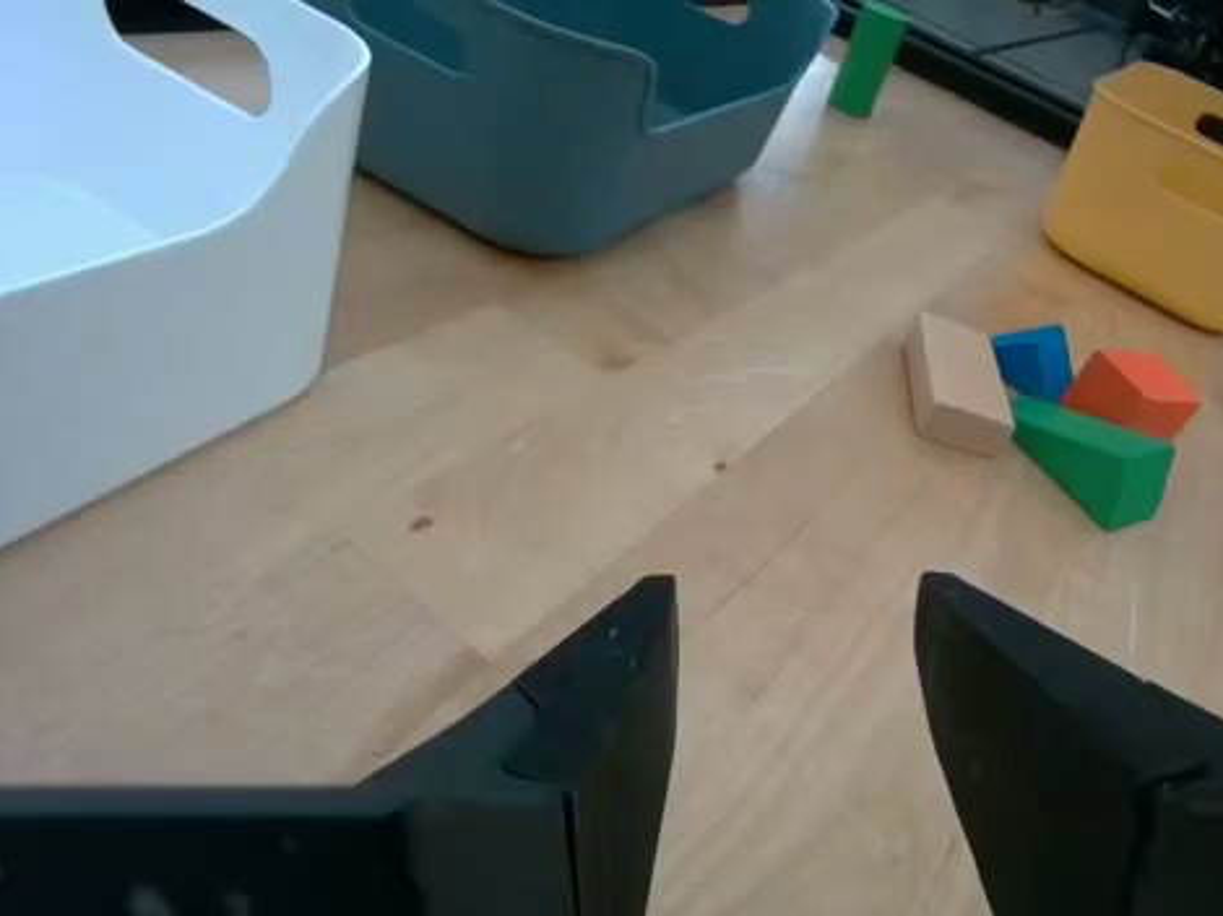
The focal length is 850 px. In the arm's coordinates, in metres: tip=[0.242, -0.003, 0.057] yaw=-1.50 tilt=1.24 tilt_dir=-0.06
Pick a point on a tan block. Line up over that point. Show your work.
Tan block: pixel (961, 407)
Spot straight below the gripper: (645, 849)
Error right in the image: about 0.092 m
Error up in the image: about 0.151 m
Image right, in the arm's axes = (cos(yaw), sin(yaw)) = (cos(-1.50), sin(-1.50)) = (0.071, -0.997)
Image up, in the arm's axes = (-sin(yaw), cos(yaw)) = (0.997, 0.071)
Move = error right * image right + error up * image up = 0.092 * (0.071, -0.997) + 0.151 * (0.997, 0.071) = (0.157, -0.081) m
New position = tip + move = (0.242, -0.003) + (0.157, -0.081) = (0.399, -0.084) m
Distance to move = sqrt(0.157^2 + (-0.081)^2) = 0.177 m
Lined up to begin with (within 0.02 m)? 0.177 >= 0.02, so no
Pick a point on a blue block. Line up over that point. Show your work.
Blue block: pixel (1031, 352)
Spot straight below the gripper: (645, 849)
Error right in the image: about 0.133 m
Error up in the image: about 0.201 m
Image right, in the arm's axes = (cos(yaw), sin(yaw)) = (cos(-1.50), sin(-1.50)) = (0.071, -0.997)
Image up, in the arm's axes = (-sin(yaw), cos(yaw)) = (0.997, 0.071)
Move = error right * image right + error up * image up = 0.133 * (0.071, -0.997) + 0.201 * (0.997, 0.071) = (0.210, -0.118) m
New position = tip + move = (0.242, -0.003) + (0.210, -0.118) = (0.452, -0.121) m
Distance to move = sqrt(0.210^2 + (-0.118)^2) = 0.241 m
Lined up to begin with (within 0.02 m)? 0.241 >= 0.02, so no
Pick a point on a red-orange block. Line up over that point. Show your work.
Red-orange block: pixel (1130, 391)
Spot straight below the gripper: (645, 849)
Error right in the image: about 0.154 m
Error up in the image: about 0.169 m
Image right, in the arm's axes = (cos(yaw), sin(yaw)) = (cos(-1.50), sin(-1.50)) = (0.071, -0.997)
Image up, in the arm's axes = (-sin(yaw), cos(yaw)) = (0.997, 0.071)
Move = error right * image right + error up * image up = 0.154 * (0.071, -0.997) + 0.169 * (0.997, 0.071) = (0.179, -0.142) m
New position = tip + move = (0.242, -0.003) + (0.179, -0.142) = (0.421, -0.145) m
Distance to move = sqrt(0.179^2 + (-0.142)^2) = 0.228 m
Lined up to begin with (within 0.02 m)? 0.228 >= 0.02, so no
